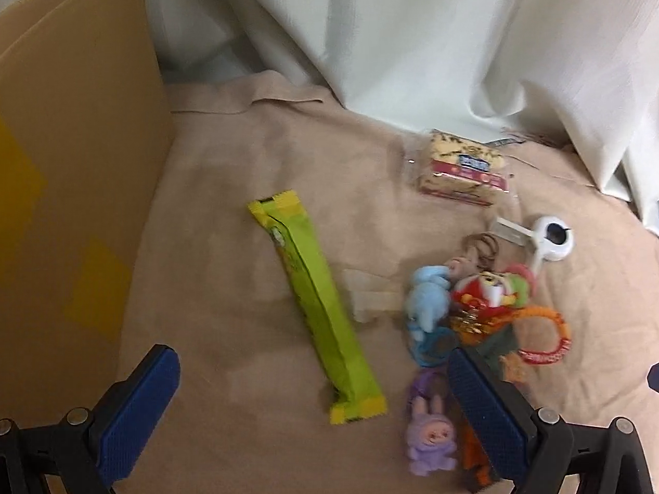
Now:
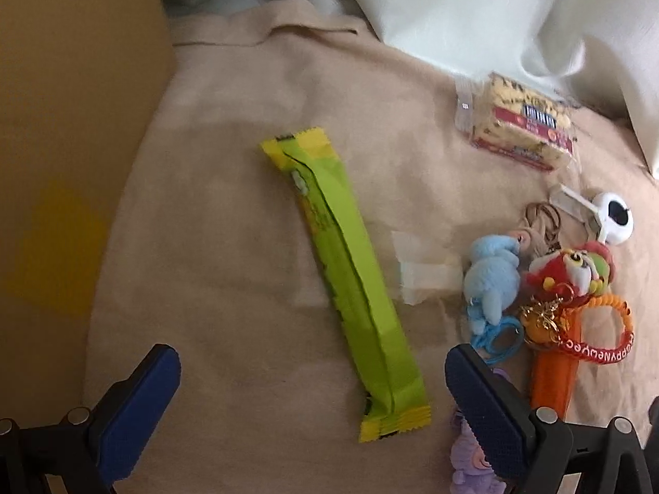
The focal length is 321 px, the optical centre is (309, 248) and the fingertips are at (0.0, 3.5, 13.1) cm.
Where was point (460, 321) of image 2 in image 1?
[405, 332]
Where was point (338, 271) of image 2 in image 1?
[308, 299]
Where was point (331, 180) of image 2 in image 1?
[300, 233]
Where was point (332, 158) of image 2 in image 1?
[301, 214]
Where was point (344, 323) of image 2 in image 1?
[313, 336]
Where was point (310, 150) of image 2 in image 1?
[285, 209]
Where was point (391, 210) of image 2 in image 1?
[349, 252]
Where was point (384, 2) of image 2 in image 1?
[344, 74]
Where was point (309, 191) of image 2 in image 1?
[285, 242]
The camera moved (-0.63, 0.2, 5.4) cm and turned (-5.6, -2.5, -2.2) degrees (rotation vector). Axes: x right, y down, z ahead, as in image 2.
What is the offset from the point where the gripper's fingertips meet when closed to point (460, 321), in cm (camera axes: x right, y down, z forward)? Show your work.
Same point in image 1: (405, 332)
Lens distortion: too large to triangulate
Estimated depth ≈ 14.4 cm
Right of the camera ≈ 7.5 cm
Down from the camera ≈ 3.7 cm
From the fingertips = (right, down, depth) - fingertips = (7.5, 3.7, 14.4) - (0.0, 3.5, 13.1) = (7.5, 0.2, 1.3) cm
Is that point where the fingertips would close? no
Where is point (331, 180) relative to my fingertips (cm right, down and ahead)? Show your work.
Same point in image 1: (300, 233)
Lens distortion: small
Corrected for the turn = (300, 233) rotated by (5.6, 2.5, 2.2) degrees = (315, 201)
Disparity in y = 201 - 180 = 21 px
Pixels from centre = 201 - 248 = -47 px
Depth = (focal length × move down - pixels from centre × move ahead) / disparity = (321 × 0.2 - (-47) × 5.4) / 21 = (64.2 - (-253.8)) / 21 = 318 / 21 = 15.1 cm
Right of the camera = (x - centre x) × depth / focal length = (331 - 309) × 15.1 / 321 = 1.0 cm
Down from the camera = (y - centre y) × depth / focal length = (180 - 248) × 15.1 / 321 = -3.2 cm
From the fingertips = (right, down, depth) - fingertips = (1.0, -3.2, 15.1) - (0.0, 3.5, 13.1) = (1.0, -6.7, 2.0) cm
Is that point where the fingertips would close? no
